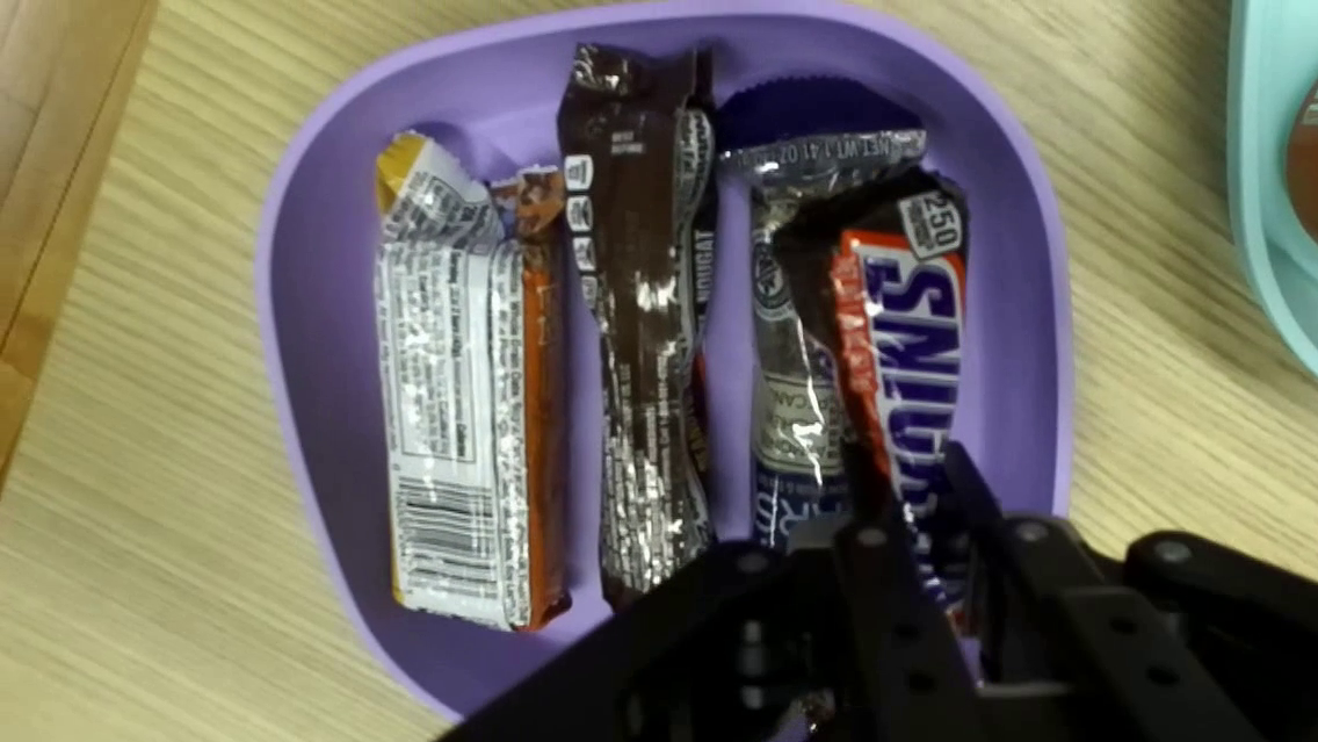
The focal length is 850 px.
the white-and-orange bar near [446, 429] len	11.3 cm
spatial distance the brown bar near [645, 289] to the purple tray near [306, 324]	8.7 cm
the white-and-orange bar near [446, 429] width, estimated	4.2 cm
true distance the white-and-orange bar near [446, 429] to the silver-and-blue bar near [802, 406]	8.5 cm
